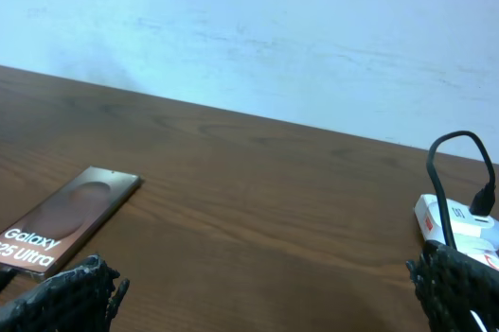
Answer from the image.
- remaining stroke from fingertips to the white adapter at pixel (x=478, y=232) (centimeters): 17
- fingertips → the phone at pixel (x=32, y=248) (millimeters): 280
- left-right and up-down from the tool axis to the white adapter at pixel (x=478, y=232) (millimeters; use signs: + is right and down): (215, 109)
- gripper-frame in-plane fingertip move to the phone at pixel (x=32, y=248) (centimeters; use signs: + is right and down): (-21, 12)
